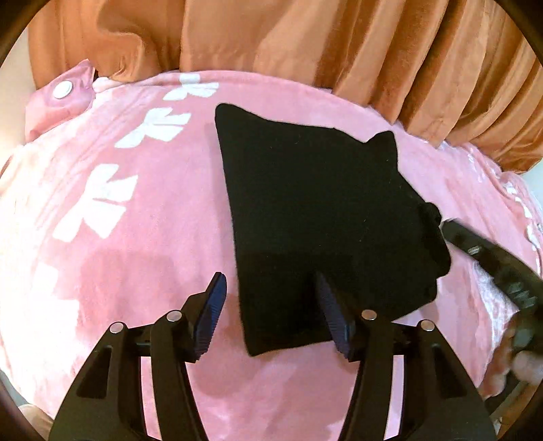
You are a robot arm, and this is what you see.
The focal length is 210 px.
Give the depth of pixel <204, 73> relative to the camera. Answer in m. Tell me briefly.
=> Around 0.349 m.
What's the z-distance of pixel <272, 217> from the camera? Answer in m. Tell me briefly.
=> Around 0.157 m.
Give me the depth of pixel <149, 271>. Answer in m. Tell me briefly.
=> Looks like 0.138 m.
Which has the lower depth value, pixel <177, 326> or pixel <125, 248>? Tell me briefly.
=> Pixel <177, 326> is in front.
If you measured straight from pixel <177, 326> to pixel <204, 73> with a ruler, what would you get? Answer in m. Tell me briefly.
=> About 0.474 m, straight-line.
Please identify which of pixel <141, 344> and pixel <278, 391> is nearest the camera. Tell me briefly.
=> Pixel <141, 344> is nearer the lens.
how far apart pixel <278, 391> and pixel <272, 217>
Answer in m. Tell me briefly.
=> About 0.128 m apart.
